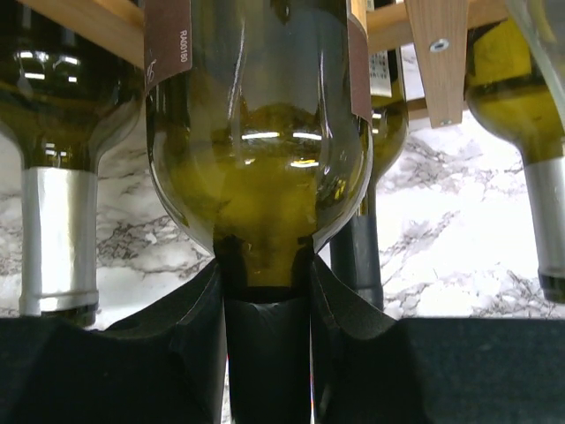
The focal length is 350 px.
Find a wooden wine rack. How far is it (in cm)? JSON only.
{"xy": [436, 26], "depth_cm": 12.9}
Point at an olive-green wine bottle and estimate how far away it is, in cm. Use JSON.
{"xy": [258, 106], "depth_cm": 9.6}
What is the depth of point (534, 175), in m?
0.169
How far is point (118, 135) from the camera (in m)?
0.169
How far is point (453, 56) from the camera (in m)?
0.149
